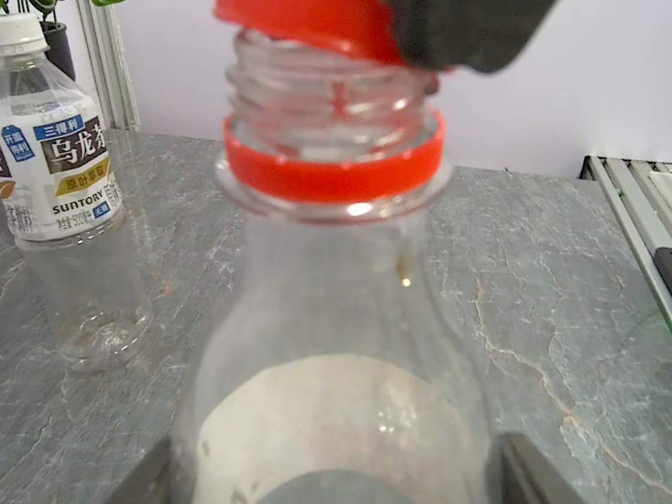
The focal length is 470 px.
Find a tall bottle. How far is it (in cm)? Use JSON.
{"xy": [39, 120], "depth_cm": 25.1}
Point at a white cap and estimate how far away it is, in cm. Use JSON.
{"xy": [11, 35], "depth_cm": 24.1}
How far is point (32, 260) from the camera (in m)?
0.284
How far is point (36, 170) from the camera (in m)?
0.255
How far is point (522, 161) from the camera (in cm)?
66.3
